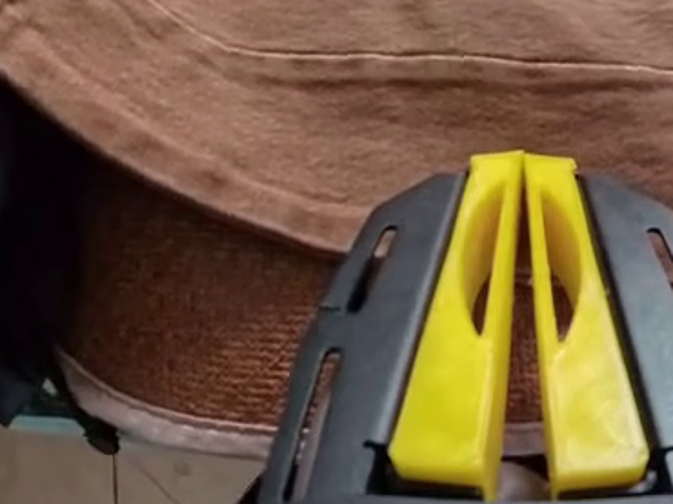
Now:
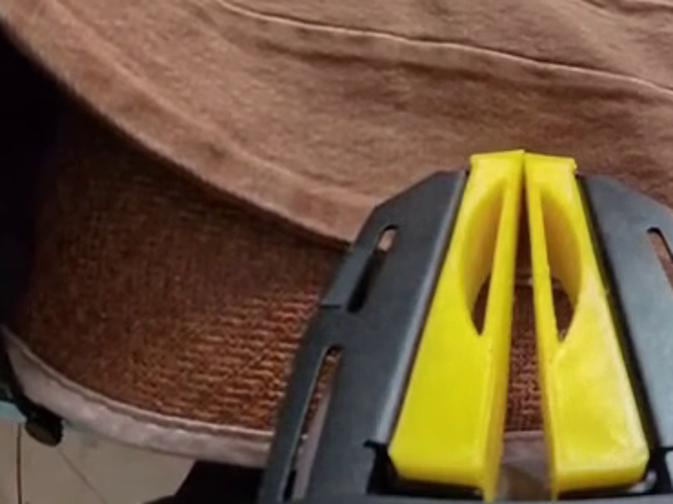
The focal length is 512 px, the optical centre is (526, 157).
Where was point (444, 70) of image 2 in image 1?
[432, 81]
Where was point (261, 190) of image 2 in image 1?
[259, 211]
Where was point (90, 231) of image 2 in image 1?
[126, 263]
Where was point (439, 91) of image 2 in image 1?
[429, 102]
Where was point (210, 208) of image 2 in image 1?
[226, 232]
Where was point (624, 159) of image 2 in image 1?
[625, 148]
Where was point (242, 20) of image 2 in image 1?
[242, 60]
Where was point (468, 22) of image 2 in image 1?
[454, 33]
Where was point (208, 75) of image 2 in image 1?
[210, 112]
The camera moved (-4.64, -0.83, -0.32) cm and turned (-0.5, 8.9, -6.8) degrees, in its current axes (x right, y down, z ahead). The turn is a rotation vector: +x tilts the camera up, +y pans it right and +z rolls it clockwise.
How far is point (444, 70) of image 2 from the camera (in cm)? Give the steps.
Same point in image 1: (432, 81)
Lens distortion: small
Corrected for the turn = (432, 81) rotated by (0.5, -8.9, 6.8) degrees = (357, 57)
Shift in x = 357 − 444 = -87 px
Pixels from centre = 357 − 526 = -169 px
Depth = (focal length × move right − pixels from centre × move ahead) ÷ shift = (512 × (-4.64) − (-169) × (-0.32)) ÷ (-87) = (-2375.68 − 54.08) ÷ (-87) = -2429.76 ÷ (-87) = 27.9 cm
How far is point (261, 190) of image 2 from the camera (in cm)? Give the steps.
Same point in image 1: (259, 211)
Lens distortion: too large to triangulate
Depth ≈ 20.3 cm
